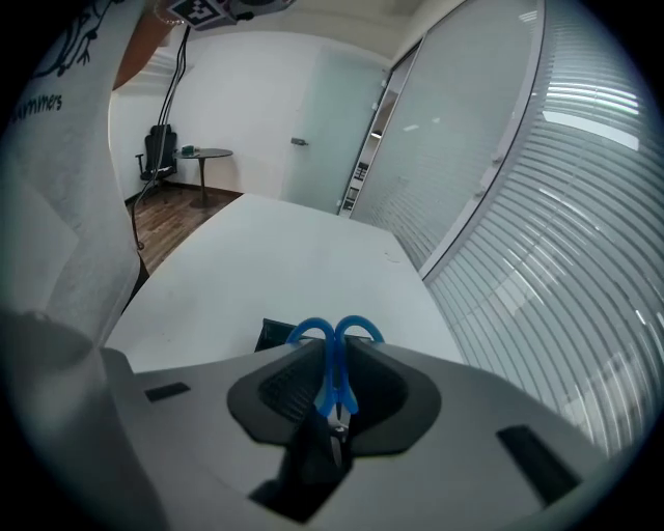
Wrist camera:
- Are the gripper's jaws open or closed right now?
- Closed on an object.
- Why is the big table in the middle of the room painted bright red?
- It isn't red; it's white.
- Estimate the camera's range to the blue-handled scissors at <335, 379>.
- 103 mm
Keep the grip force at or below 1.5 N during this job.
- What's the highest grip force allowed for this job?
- 1.5 N
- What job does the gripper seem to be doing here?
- It seems to be picking up or moving a pair of scissors over a white table.
